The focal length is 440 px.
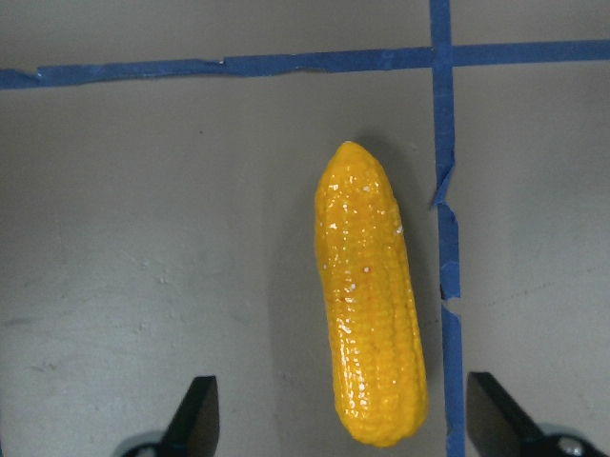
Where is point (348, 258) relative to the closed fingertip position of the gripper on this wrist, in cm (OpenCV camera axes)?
(0.5, -4.6, 2.0)

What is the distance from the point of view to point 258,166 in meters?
0.21

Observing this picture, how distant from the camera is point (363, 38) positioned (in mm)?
208

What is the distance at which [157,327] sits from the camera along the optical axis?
21.8 cm

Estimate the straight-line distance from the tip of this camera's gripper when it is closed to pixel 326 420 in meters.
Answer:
0.07

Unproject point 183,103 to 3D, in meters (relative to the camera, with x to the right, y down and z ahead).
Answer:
(-0.058, -0.060, 0.209)

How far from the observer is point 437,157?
21.3cm

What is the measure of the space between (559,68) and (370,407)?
18.1cm

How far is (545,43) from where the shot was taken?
0.686 feet

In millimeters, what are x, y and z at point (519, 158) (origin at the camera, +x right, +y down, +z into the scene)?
(104, -35, 214)

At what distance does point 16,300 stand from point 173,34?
149 millimetres

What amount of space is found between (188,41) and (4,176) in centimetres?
10.9

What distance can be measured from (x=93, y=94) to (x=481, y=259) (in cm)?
20.3

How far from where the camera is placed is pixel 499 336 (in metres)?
0.22

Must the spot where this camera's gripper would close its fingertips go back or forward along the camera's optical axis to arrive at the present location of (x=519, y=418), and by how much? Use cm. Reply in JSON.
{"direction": "back", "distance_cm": 4.4}

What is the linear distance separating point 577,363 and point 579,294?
0.04m

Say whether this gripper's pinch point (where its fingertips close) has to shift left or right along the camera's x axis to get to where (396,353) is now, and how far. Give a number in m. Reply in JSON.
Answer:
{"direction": "right", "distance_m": 0.025}

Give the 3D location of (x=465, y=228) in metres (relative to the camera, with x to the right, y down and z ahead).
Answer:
(0.078, -0.001, 0.217)

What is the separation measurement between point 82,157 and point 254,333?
0.12 meters

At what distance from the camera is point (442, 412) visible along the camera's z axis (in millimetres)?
225

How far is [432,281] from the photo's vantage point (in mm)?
218

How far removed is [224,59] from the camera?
20.7cm
